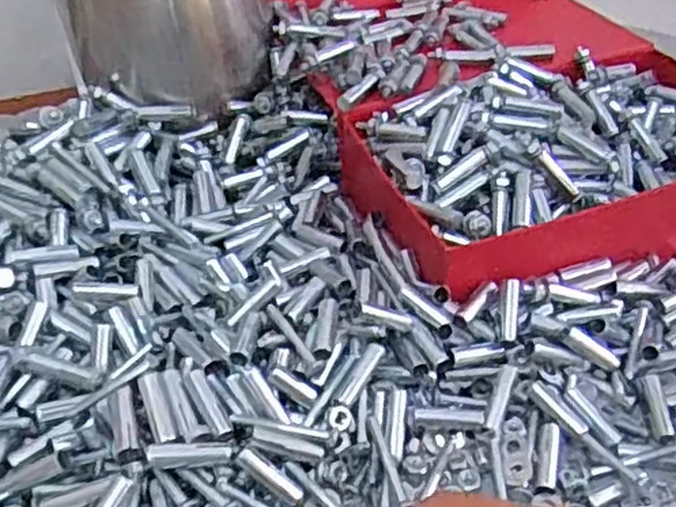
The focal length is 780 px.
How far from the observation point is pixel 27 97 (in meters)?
0.792

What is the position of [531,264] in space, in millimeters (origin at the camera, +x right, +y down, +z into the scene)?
(122, 7, 480)

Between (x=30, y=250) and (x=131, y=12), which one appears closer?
(x=30, y=250)

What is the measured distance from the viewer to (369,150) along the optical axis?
555mm

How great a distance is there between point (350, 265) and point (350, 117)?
0.405 ft

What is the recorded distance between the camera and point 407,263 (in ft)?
1.663

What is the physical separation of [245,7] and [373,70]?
121mm

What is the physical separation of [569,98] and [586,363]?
0.228 m

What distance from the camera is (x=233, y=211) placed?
588 millimetres

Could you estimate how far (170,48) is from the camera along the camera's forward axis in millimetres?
638

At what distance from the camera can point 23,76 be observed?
79.6 cm

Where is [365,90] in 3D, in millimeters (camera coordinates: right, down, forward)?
(22, -123, 587)

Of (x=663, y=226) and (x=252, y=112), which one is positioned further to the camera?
(x=252, y=112)

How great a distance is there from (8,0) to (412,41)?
1.239ft

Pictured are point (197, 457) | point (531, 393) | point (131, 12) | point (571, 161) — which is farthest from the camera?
point (131, 12)

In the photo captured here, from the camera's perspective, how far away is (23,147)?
610mm

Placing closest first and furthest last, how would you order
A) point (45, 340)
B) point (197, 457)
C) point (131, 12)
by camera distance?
point (197, 457)
point (45, 340)
point (131, 12)

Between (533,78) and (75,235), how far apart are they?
359 millimetres

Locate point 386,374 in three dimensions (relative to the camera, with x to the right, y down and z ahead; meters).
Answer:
(0.030, 0.072, 0.464)

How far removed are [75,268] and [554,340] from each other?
0.312m

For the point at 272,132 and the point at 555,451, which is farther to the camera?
the point at 272,132

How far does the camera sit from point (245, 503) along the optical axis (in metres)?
0.391

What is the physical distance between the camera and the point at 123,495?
0.383 metres
